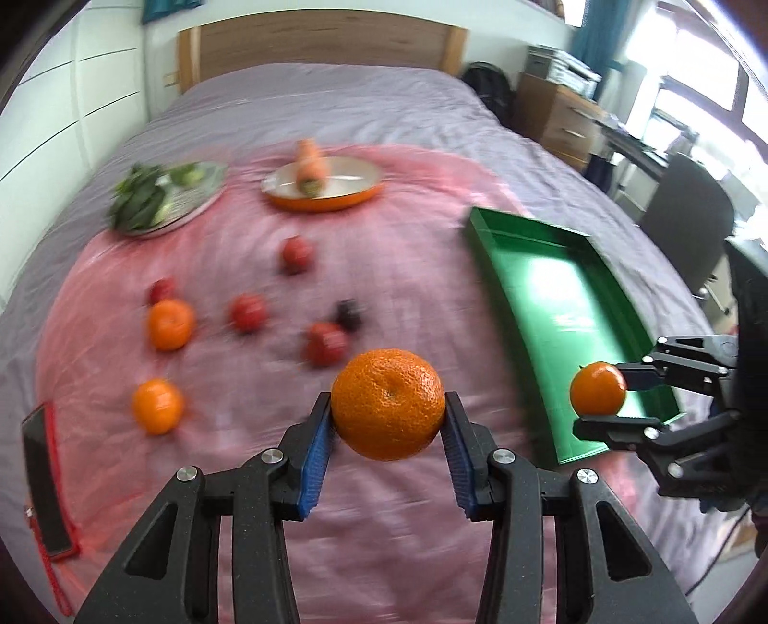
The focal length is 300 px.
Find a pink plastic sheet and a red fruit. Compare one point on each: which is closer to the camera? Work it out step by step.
Pink plastic sheet: at (388, 546), depth ≈ 14.6 cm
Red fruit: at (326, 339), depth ≈ 21.5 cm
Depths: 14.6 < 21.5
Answer: pink plastic sheet
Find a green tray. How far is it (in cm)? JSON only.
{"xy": [564, 313], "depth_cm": 29.4}
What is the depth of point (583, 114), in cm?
111.8
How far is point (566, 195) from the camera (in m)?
0.53
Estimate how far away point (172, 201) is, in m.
0.35
